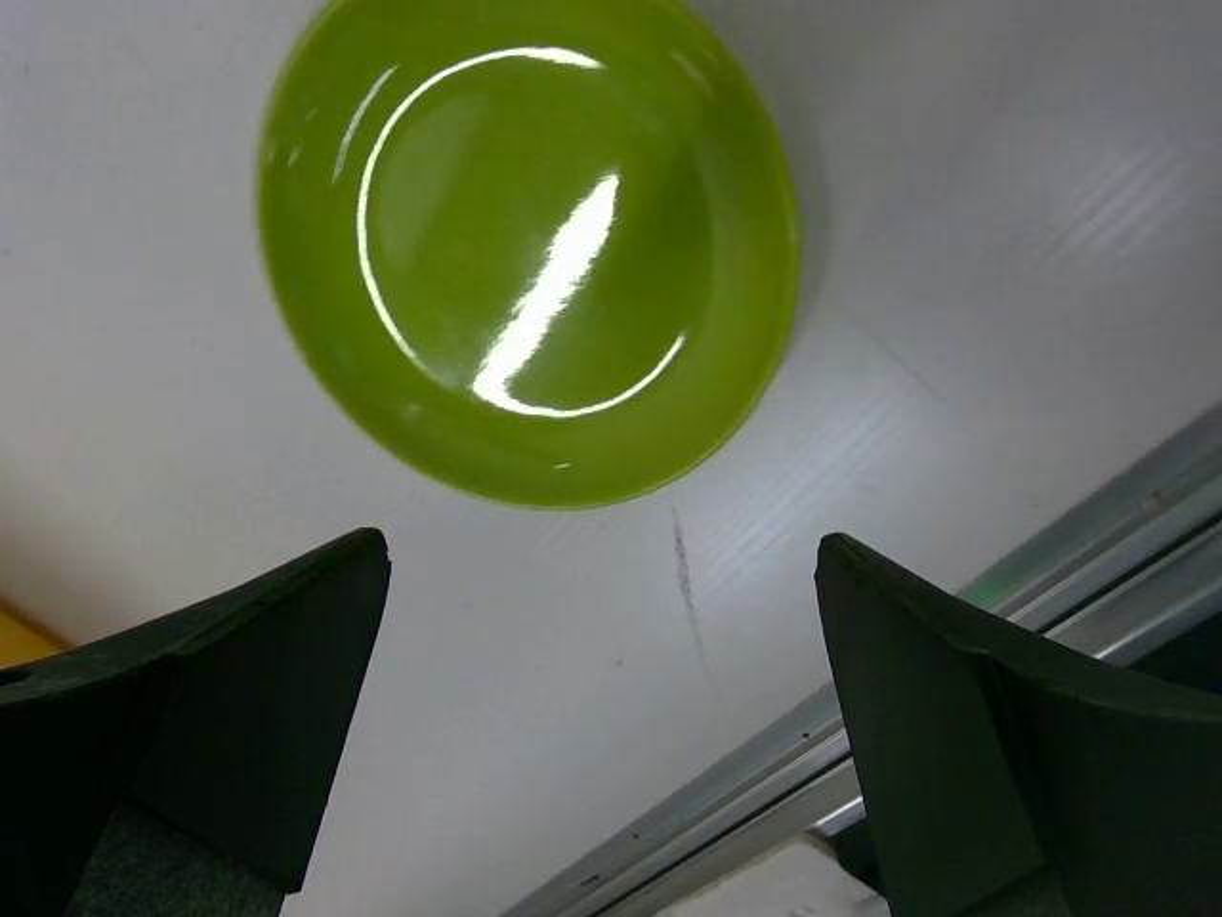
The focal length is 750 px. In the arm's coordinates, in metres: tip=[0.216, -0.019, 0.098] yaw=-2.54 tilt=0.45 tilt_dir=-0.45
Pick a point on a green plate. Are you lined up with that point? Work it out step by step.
Green plate: pixel (527, 220)
Where the gripper would land: (673, 395)
Error right in the image ≈ -0.041 m
Error up in the image ≈ 0.048 m
Image right, in the arm's axes = (cos(yaw), sin(yaw)) = (cos(-2.54), sin(-2.54)) = (-0.824, -0.566)
Image up, in the arm's axes = (-sin(yaw), cos(yaw)) = (0.566, -0.824)
Move = error right × image right + error up × image up = -0.041 × (-0.824, -0.566) + 0.048 × (0.566, -0.824) = (0.061, -0.016) m
New position = tip + move = (0.216, -0.019) + (0.061, -0.016) = (0.277, -0.035) m
Distance to move = √(0.061² + (-0.016)²) = 0.063 m
Lined up (within 0.02 m)? 0.063 ≥ 0.02, so no
